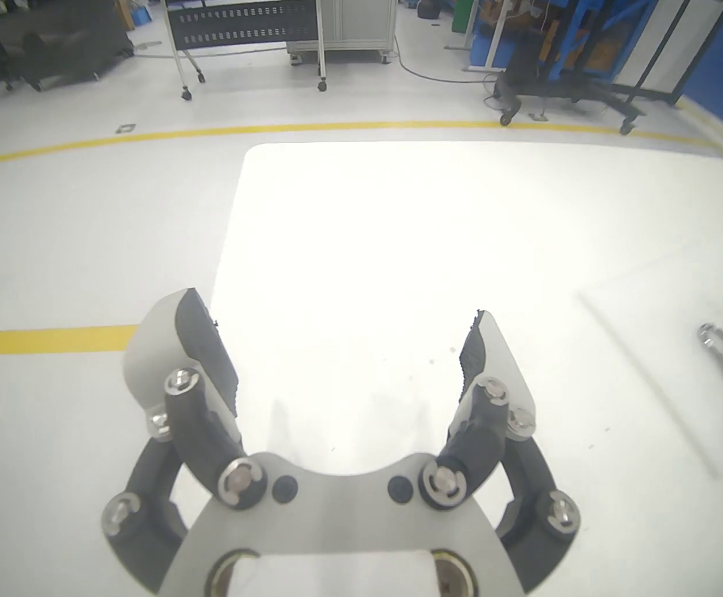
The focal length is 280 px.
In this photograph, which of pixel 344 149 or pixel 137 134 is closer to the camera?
pixel 344 149

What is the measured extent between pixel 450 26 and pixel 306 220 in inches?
201.99

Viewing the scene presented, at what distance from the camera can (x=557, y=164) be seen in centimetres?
43.0

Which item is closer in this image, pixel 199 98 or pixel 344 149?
pixel 344 149

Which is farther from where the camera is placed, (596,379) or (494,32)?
(494,32)

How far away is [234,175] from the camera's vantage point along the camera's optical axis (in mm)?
1641

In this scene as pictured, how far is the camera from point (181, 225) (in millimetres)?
1407

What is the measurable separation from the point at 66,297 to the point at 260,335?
1567mm

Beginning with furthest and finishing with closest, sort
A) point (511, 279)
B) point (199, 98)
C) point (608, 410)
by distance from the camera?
point (199, 98) → point (511, 279) → point (608, 410)

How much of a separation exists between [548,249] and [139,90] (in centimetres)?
370.0

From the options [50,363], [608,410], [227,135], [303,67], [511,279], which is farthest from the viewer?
[303,67]

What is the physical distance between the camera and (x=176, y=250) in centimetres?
131.2

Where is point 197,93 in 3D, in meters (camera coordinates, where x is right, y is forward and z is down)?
(-1.469, 2.312, -1.844)

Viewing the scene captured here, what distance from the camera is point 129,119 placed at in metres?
2.070

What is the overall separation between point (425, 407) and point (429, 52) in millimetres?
3930

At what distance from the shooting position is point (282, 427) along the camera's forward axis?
0.213 meters

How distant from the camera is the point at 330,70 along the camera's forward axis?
2.565 m

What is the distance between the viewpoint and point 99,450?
828 millimetres

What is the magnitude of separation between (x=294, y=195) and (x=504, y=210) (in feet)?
0.900

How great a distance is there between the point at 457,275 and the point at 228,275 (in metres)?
0.244

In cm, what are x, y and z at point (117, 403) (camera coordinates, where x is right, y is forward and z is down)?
(-88.8, 91.9, 38.2)

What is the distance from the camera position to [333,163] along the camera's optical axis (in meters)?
0.399

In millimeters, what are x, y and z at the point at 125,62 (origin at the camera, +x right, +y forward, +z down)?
(-2820, 2893, -2842)
